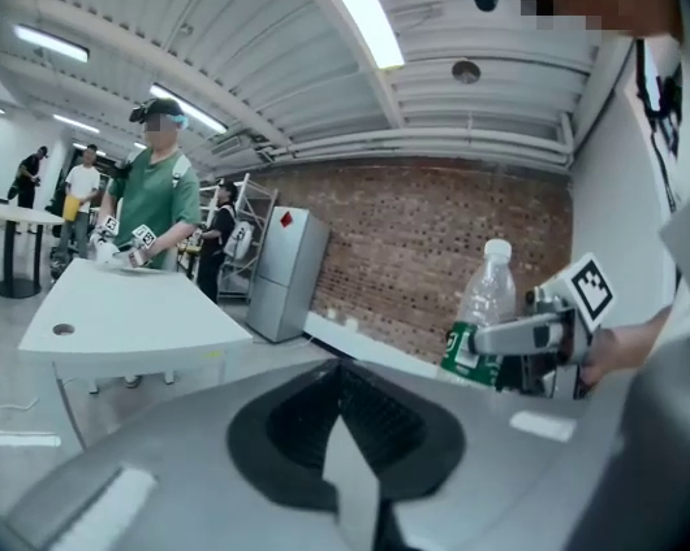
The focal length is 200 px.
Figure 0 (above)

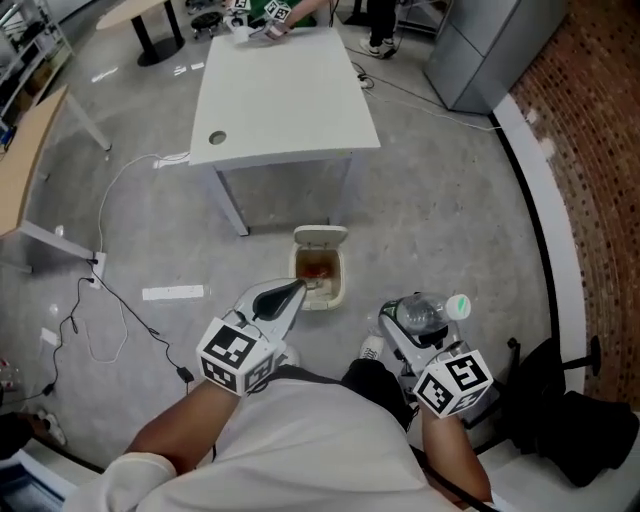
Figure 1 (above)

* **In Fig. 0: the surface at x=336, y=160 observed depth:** 7.7 feet
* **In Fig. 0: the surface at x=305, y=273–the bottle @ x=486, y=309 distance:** 6.3 feet
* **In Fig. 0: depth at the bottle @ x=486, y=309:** 0.6 feet
